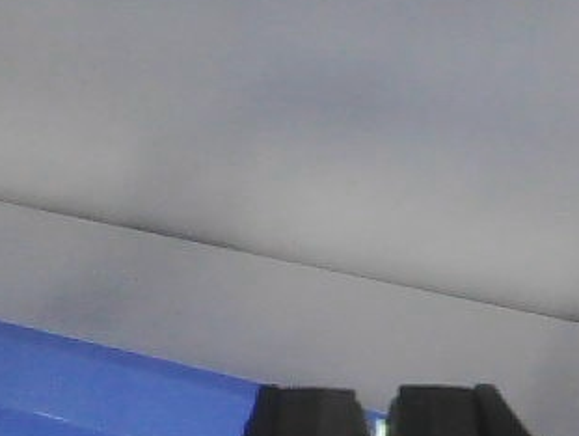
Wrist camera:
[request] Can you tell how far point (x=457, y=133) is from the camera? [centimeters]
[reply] 51.9 cm
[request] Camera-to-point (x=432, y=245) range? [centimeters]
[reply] 55.2 cm
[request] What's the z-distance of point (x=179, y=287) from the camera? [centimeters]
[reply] 55.4 cm
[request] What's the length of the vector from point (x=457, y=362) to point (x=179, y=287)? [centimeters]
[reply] 17.3 cm
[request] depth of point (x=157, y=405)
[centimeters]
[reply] 40.8 cm
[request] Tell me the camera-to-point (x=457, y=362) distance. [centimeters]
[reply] 48.0 cm
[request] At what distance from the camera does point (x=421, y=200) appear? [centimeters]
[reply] 54.4 cm
